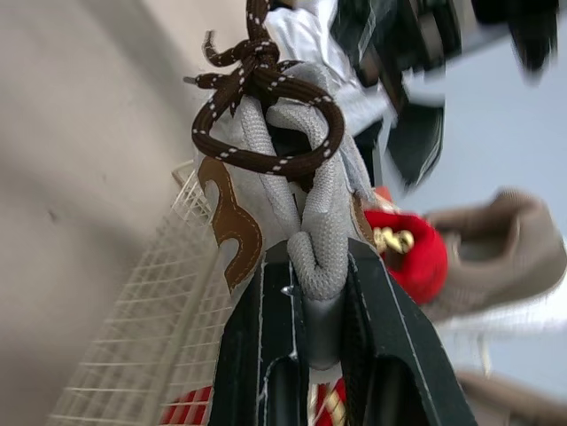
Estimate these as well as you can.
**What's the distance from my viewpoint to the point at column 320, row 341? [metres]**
0.074

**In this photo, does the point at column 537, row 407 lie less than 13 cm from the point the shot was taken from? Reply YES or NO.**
NO.

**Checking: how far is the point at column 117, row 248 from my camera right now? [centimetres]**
25.7

